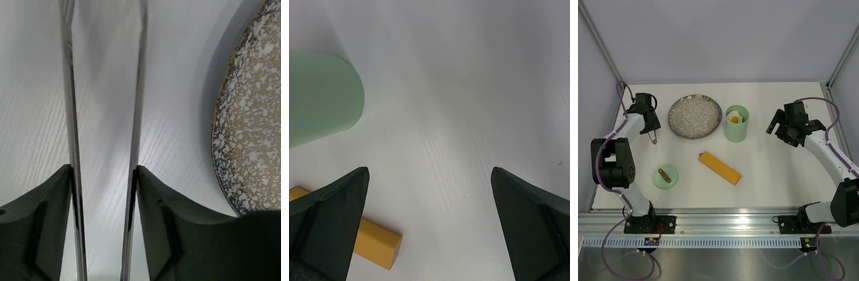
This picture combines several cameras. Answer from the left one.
> From the tips of the fingers, how far is it to the grey speckled plate at column 260, row 117 in centimetres? Format: JSON
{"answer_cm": 14.5}
